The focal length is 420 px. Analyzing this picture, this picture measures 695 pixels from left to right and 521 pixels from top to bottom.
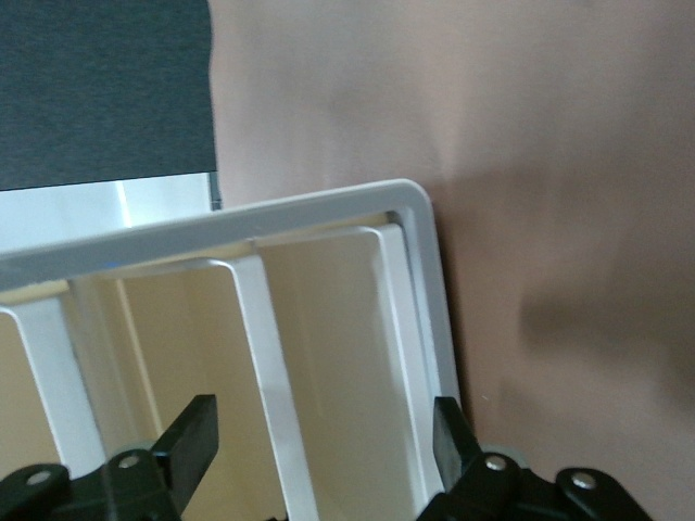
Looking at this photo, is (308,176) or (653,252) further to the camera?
(308,176)

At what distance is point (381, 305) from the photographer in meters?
0.210

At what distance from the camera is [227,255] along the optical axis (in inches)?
6.15

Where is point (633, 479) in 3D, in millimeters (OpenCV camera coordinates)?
(96, 73, 141)

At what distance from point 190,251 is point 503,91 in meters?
0.128

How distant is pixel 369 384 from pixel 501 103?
0.165m

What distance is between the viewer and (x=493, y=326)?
7.32 inches

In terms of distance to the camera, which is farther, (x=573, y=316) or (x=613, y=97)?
(x=573, y=316)

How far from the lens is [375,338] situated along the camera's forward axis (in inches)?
8.93

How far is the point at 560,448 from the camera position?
0.166m

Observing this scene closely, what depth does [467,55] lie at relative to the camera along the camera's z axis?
17.0cm

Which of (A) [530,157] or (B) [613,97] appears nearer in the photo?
(B) [613,97]

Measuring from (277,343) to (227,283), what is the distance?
31 millimetres

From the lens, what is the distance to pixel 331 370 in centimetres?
26.7

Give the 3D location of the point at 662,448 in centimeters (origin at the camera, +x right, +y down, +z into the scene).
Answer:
(9.8, 5.8, 13.1)

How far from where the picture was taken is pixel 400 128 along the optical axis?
0.217 m

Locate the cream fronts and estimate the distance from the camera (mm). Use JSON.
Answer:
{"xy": [326, 326], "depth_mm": 252}
